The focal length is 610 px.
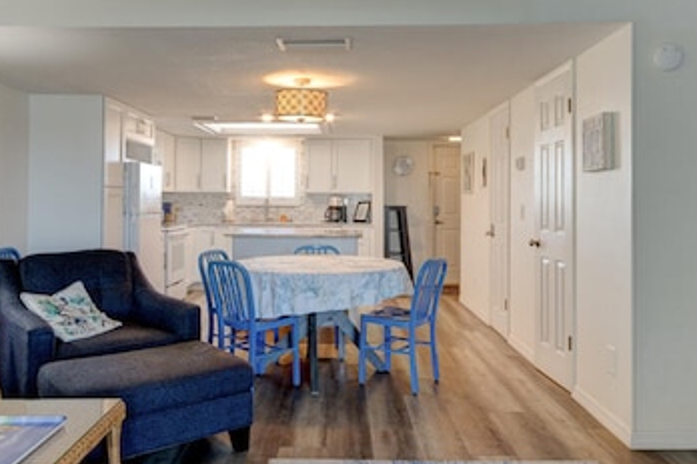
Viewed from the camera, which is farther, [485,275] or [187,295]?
[187,295]

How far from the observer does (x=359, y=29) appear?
3.19 meters

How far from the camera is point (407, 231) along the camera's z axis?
28.6 ft

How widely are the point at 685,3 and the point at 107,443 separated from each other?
11.3 feet

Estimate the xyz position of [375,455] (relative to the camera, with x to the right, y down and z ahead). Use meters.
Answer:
(0.13, 1.08, 3.05)

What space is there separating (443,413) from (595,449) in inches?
33.3

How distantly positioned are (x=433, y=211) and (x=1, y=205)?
5.65 m

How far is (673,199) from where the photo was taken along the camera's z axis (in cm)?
316

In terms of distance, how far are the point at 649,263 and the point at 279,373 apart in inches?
102

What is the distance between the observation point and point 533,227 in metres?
4.75

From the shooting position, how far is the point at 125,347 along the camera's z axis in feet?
10.9

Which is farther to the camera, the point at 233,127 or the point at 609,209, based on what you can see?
the point at 233,127

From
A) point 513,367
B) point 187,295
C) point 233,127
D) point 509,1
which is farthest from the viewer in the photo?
point 187,295

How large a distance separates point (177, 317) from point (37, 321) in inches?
28.1

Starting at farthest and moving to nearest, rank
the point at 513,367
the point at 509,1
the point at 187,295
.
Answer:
the point at 187,295 > the point at 513,367 > the point at 509,1

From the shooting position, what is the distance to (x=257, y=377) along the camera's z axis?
4.38 metres

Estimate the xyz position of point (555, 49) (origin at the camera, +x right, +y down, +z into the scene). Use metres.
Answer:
(1.25, -1.11, 3.62)

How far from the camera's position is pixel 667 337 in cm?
321

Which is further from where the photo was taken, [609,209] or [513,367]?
[513,367]

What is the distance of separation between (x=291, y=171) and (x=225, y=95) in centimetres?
300

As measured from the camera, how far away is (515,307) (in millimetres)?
5278

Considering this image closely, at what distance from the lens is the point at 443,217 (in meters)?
8.84

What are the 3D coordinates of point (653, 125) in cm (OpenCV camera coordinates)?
(158, -56, 314)
